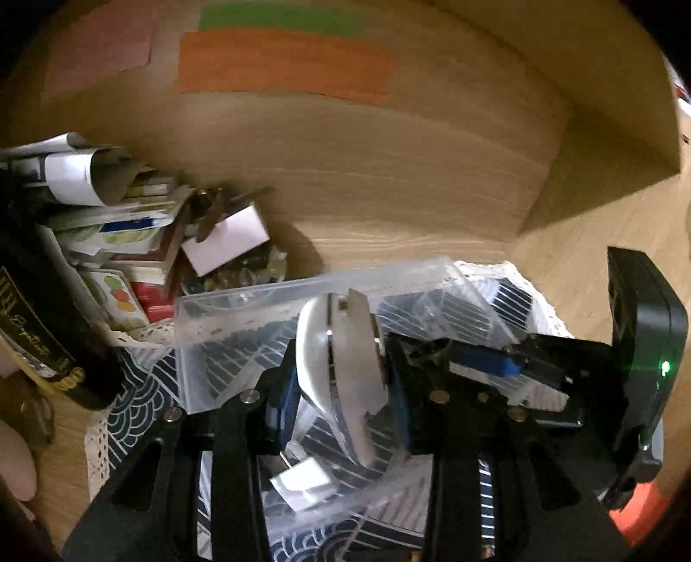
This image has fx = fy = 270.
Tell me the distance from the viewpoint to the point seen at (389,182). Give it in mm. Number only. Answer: 291
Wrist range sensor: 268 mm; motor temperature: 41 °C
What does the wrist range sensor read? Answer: 268 mm
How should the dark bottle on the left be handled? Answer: Grip it firmly and keep it upright
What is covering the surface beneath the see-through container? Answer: A dark blue and white patterned cloth with lace edging
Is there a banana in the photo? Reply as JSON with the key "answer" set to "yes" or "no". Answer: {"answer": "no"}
